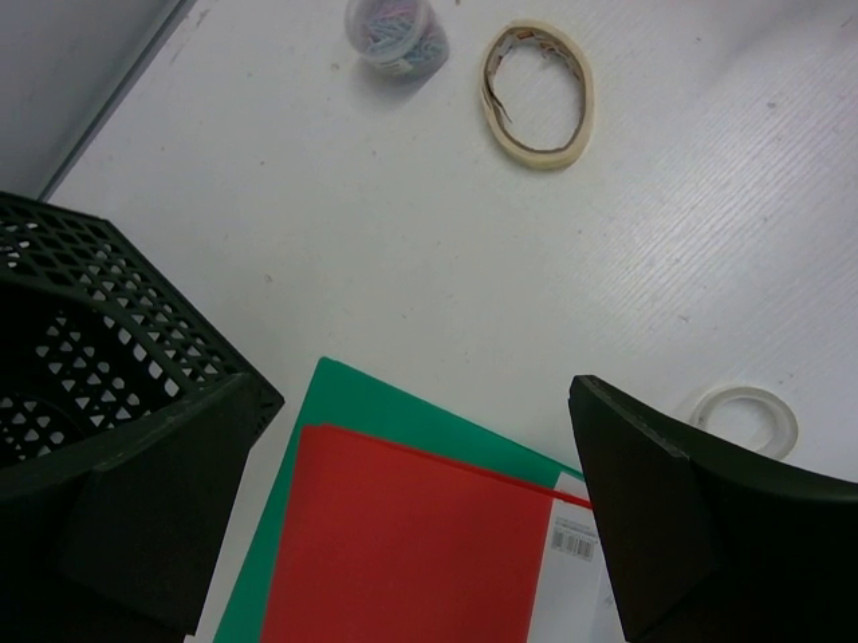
A person stands across from the camera looking straight at it. To that person, is the green folder at pixel (346, 398) on the right or left side of the tape roll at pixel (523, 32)?
right
Turn this photo 90° to the right: does the green folder at pixel (346, 398) end up below or above the tape roll?
above
